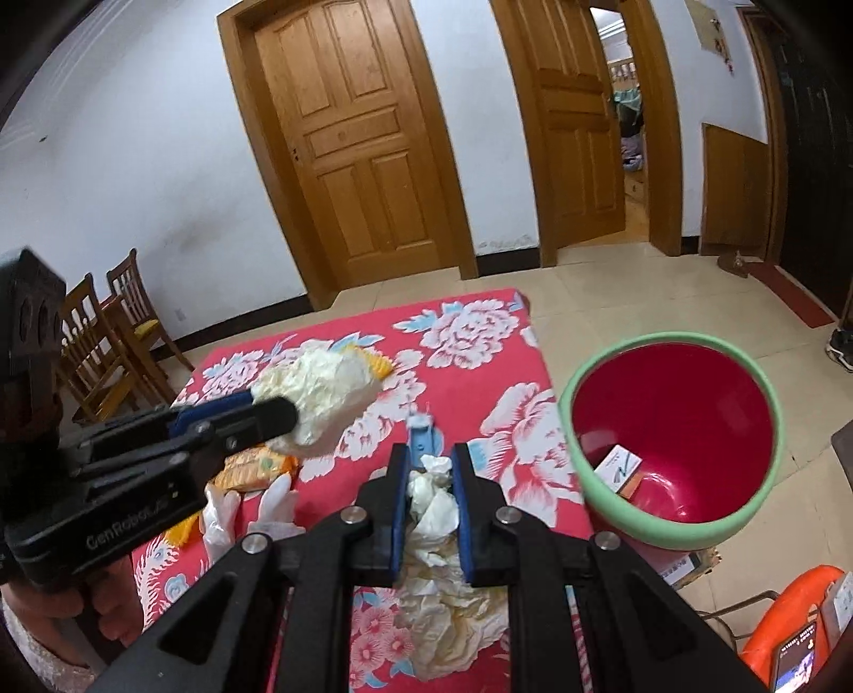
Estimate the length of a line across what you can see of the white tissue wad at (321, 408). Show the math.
True span ≈ 4.8 cm
Endpoints: (299, 356), (337, 443)
Span in the image = √((337 - 299)² + (443 - 356)²) = 95 px
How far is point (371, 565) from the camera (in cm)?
6.5
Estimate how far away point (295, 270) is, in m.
1.71
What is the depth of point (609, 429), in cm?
39.6
